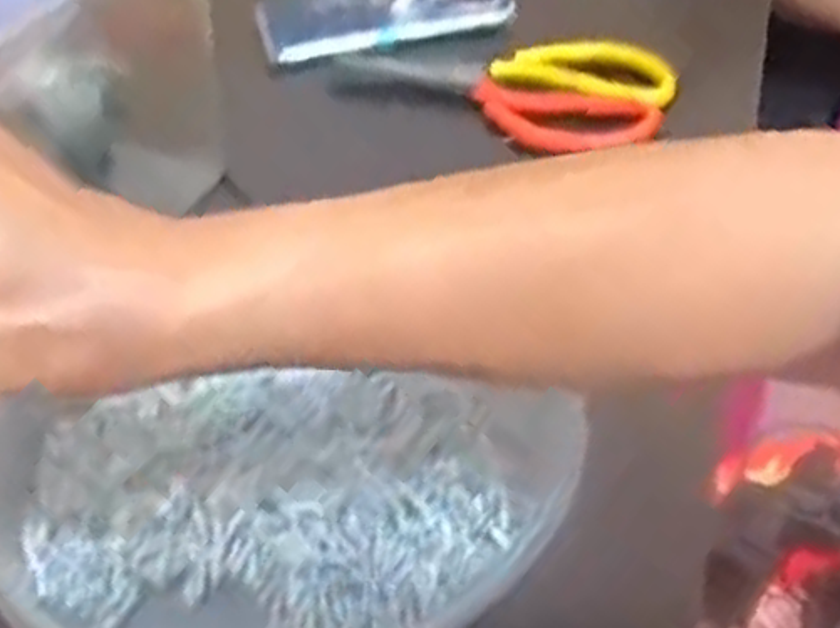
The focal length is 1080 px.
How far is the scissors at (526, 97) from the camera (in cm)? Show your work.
Edge pixels: (345, 76), (658, 54)
Actual size across the line of sight ~ 18.7 cm
Apparent size = sqrt((658 - 345)**2 + (76 - 54)**2) = 314 px
Distance = focal length * actual size / apparent size = 1080 * 18.7 / 314 = 64.3 cm
